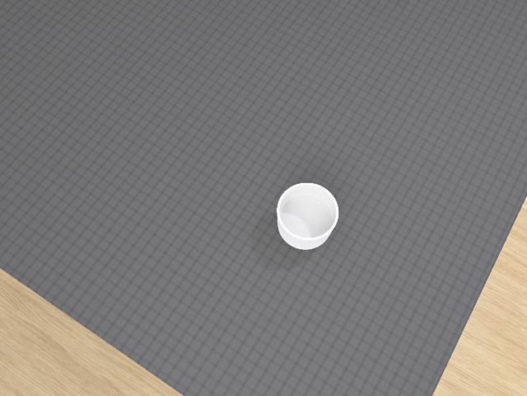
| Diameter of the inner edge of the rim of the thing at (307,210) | 5 cm |
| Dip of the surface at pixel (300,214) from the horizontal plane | 0° |
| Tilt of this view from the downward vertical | 23° |
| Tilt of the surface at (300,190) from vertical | 3° |
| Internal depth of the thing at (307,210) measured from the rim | 3 cm |
